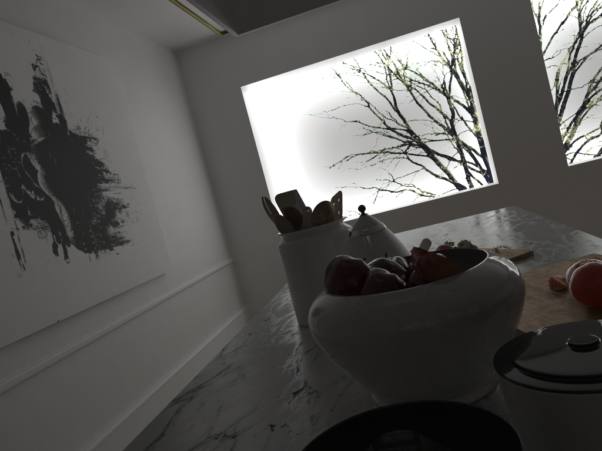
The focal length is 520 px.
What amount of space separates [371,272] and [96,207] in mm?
2285

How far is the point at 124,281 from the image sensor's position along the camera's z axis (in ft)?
8.85

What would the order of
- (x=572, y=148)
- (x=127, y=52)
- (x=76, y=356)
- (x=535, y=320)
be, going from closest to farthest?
(x=535, y=320) < (x=76, y=356) < (x=127, y=52) < (x=572, y=148)

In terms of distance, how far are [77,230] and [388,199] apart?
2735 millimetres

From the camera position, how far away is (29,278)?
2067mm

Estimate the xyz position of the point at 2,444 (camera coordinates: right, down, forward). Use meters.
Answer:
(-1.04, 0.76, 1.81)

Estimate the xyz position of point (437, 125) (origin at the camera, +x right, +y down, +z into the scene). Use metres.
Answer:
(1.13, -0.83, 4.33)

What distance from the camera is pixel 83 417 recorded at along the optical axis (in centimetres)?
223

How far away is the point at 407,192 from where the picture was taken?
4.44 metres

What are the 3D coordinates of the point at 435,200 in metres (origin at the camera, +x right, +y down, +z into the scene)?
(1.03, -0.19, 4.01)

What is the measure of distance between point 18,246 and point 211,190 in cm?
231

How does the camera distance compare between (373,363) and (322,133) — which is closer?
(373,363)

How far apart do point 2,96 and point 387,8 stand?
9.16 feet

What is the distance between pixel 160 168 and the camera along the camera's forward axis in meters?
3.50

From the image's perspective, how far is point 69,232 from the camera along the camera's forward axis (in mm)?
2371

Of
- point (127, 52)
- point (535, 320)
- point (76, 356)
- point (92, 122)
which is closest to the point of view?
point (535, 320)

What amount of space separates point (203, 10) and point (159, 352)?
2169mm

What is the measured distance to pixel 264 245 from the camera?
14.1 feet

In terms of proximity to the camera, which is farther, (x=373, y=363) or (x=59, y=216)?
(x=59, y=216)

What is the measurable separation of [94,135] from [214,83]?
1.67 metres

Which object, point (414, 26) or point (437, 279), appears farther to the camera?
point (414, 26)

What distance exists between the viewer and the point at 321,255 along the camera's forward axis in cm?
109

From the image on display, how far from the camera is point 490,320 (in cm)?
55
